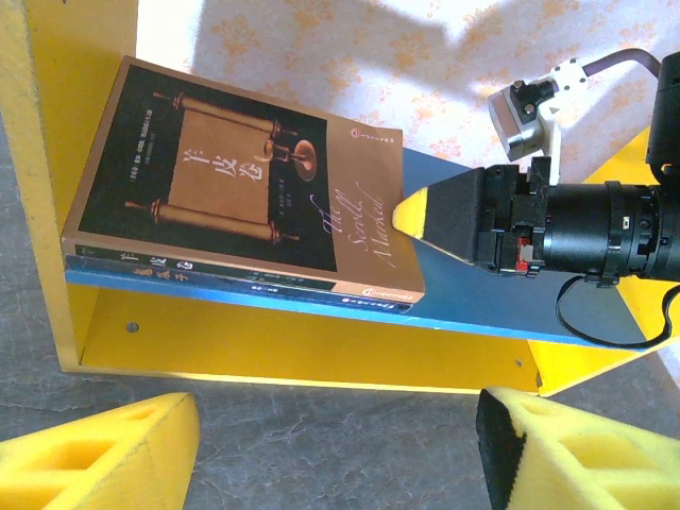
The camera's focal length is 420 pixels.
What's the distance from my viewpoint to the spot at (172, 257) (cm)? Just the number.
21.9
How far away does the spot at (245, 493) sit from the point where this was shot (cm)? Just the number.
31.7
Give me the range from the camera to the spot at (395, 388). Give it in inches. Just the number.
16.5
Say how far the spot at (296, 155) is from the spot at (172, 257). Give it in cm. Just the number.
11.9
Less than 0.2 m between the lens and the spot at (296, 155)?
No.
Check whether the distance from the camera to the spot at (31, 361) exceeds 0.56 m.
No.
